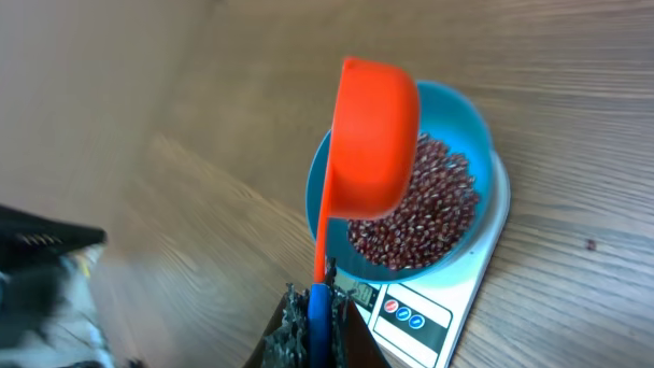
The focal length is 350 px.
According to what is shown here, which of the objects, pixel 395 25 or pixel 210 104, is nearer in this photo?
pixel 395 25

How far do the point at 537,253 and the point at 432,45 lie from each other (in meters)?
0.264

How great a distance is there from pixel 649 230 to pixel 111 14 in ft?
3.176

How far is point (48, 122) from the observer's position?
77.2cm

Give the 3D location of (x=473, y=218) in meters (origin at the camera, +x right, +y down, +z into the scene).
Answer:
(0.119, 0.028, 0.281)

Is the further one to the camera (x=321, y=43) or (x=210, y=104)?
(x=210, y=104)

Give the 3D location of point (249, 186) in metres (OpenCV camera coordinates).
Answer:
(-0.126, 0.004, 0.566)

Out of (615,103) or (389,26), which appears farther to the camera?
(389,26)

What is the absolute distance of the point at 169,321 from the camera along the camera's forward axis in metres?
0.598

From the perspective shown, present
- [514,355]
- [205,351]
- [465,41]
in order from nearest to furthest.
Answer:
[514,355], [465,41], [205,351]

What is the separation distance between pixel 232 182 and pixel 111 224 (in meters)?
0.508

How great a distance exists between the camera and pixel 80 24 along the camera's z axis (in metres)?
0.739

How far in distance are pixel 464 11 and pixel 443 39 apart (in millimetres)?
38

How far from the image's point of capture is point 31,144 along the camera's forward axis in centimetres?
76.8

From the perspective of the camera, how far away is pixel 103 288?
81.0 cm

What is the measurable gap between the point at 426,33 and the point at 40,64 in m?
0.781

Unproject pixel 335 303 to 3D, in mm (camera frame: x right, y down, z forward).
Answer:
(2, 29, 83)

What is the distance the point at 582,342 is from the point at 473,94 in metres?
0.241

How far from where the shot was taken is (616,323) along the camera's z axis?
24.2 cm

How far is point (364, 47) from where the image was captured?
49.4 centimetres

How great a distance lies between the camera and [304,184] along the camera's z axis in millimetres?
484

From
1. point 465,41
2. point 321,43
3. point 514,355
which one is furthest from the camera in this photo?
point 321,43

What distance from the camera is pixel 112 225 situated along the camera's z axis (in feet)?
2.939
